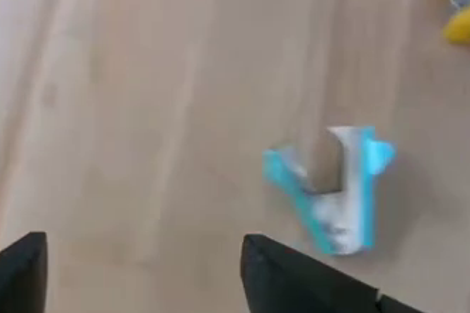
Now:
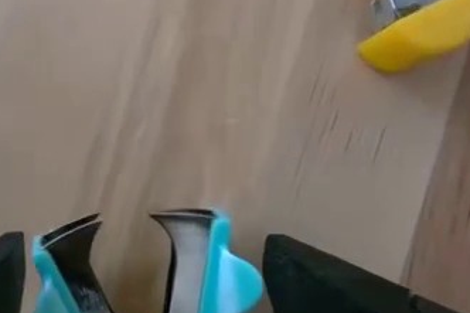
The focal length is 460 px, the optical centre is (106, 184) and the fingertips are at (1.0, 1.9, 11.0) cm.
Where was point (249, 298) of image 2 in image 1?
[387, 160]
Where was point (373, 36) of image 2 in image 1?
[447, 25]
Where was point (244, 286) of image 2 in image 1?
[384, 156]
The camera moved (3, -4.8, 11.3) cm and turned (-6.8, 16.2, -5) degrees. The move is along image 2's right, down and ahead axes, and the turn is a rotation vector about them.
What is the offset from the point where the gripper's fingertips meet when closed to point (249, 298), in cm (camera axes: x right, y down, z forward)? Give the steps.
Match in image 1: (387, 160)
Lens distortion: small
Without the rotation = (387, 160) rotated by (6.8, -16.2, 5) degrees = (236, 127)
Disparity in y = 127 - 298 = -171 px
Pixels from centre = 127 - 184 = -57 px
Depth = (focal length × move down - pixels from centre × move ahead) / disparity = (460 × (-4.8) - (-57) × 11.3) / (-171) = (-2208 - (-644.1)) / (-171) = -1563.9 / (-171) = 9.1 cm
Right of the camera = (x - centre x) × depth / focal length = (249 - 106) × 9.1 / 460 = 2.8 cm
Down from the camera = (y - centre y) × depth / focal length = (298 - 184) × 9.1 / 460 = 2.3 cm
From the fingertips = (right, down, depth) - fingertips = (2.8, 2.3, 9.1) - (1.0, 1.9, 11.0) = (1.8, 0.4, -1.9) cm
Between the fingers? yes
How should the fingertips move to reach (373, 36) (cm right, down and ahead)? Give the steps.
Match in image 1: (447, 25)
Lens distortion: too large to triangulate
Estimated depth ≈ 11.5 cm
Right of the camera = (x - centre x) × depth / focal length = (373 - 106) × 11.5 / 460 = 6.7 cm
Down from the camera = (y - centre y) × depth / focal length = (36 - 184) × 11.5 / 460 = -3.7 cm
From the fingertips = (right, down, depth) - fingertips = (6.7, -3.7, 11.5) - (1.0, 1.9, 11.0) = (5.7, -5.6, 0.5) cm
Between the fingers? no
